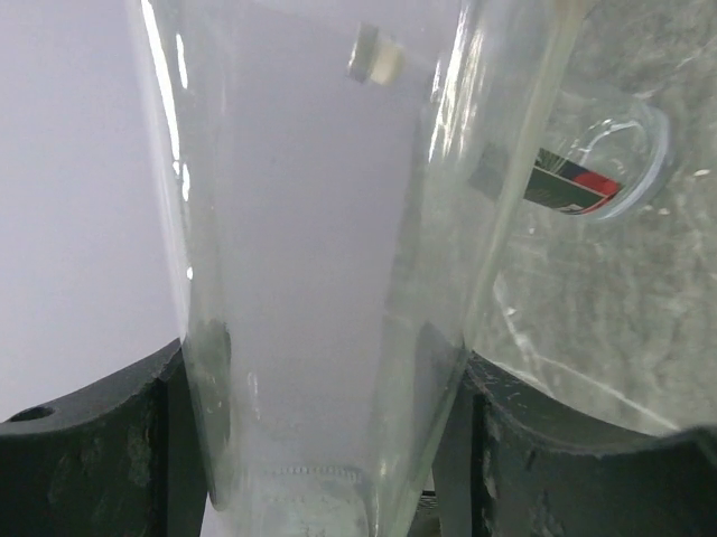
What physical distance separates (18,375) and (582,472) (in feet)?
2.032

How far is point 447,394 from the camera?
120mm

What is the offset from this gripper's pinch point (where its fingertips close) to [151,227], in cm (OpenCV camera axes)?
(-24.4, -6.8, 43.6)

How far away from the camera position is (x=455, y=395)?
0.111 m

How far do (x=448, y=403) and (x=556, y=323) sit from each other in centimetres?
31.1

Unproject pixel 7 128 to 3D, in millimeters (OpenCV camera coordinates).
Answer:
(-398, -159, 534)

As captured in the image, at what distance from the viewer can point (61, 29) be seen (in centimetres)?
52.9

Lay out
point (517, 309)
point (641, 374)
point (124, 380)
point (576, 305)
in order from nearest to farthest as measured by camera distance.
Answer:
point (124, 380) → point (641, 374) → point (576, 305) → point (517, 309)

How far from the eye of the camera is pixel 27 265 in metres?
0.535

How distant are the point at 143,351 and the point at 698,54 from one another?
597 millimetres

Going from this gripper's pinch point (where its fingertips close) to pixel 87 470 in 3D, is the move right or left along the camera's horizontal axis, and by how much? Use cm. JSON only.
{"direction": "left", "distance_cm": 2.7}

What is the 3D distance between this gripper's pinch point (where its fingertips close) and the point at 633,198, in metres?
0.280

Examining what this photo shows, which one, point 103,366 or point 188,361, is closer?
point 188,361

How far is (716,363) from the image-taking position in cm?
27.7

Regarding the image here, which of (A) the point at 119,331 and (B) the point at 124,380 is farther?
(A) the point at 119,331

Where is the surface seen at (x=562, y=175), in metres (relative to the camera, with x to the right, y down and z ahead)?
(0.132, -0.060, 0.315)

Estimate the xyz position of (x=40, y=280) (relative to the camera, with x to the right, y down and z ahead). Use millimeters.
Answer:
(-362, 13, 538)

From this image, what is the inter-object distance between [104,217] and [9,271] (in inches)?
4.57

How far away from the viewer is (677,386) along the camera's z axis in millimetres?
294

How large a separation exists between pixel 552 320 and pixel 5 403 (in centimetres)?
56.4

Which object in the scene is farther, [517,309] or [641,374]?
[517,309]

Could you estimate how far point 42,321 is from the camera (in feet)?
1.752

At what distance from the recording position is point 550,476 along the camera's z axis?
0.206 ft

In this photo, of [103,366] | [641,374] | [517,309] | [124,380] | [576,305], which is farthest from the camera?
[103,366]

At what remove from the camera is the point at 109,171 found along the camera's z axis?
0.573m

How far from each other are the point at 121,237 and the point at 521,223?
455mm

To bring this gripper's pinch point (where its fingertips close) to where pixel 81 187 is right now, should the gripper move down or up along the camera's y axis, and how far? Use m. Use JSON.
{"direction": "up", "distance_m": 0.115}
